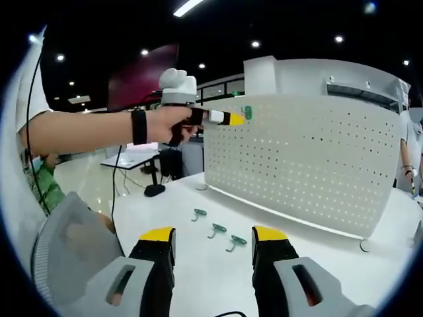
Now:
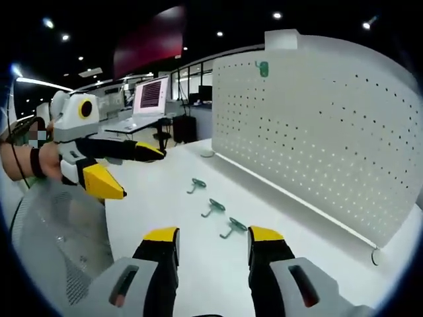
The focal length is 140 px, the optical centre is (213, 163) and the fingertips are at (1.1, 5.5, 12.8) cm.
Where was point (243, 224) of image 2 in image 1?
[243, 238]
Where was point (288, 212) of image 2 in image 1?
[280, 227]
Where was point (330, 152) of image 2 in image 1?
[313, 176]
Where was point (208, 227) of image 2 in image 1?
[214, 246]
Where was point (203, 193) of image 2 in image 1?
[206, 220]
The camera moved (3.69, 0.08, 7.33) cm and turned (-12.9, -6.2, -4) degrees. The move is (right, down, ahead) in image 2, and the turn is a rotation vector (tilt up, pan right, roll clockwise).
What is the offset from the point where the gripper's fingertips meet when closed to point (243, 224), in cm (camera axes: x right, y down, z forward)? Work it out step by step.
Match in image 1: (243, 238)
Lens distortion: too large to triangulate
Estimated depth ≈ 26.2 cm
Right of the camera ≈ 6.0 cm
Down from the camera ≈ 12.4 cm
From the fingertips = (right, down, depth) - fingertips = (6.0, 12.4, 26.2) - (1.1, 5.5, 12.8) = (4.9, 6.9, 13.4) cm
Between the fingers? no
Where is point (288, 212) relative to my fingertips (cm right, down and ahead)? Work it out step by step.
Match in image 1: (280, 227)
Lens distortion: too large to triangulate
Estimated depth ≈ 28.2 cm
Right of the camera ≈ 17.7 cm
Down from the camera ≈ 11.6 cm
From the fingertips = (right, down, depth) - fingertips = (17.7, 11.6, 28.2) - (1.1, 5.5, 12.8) = (16.6, 6.1, 15.4) cm
Between the fingers? no
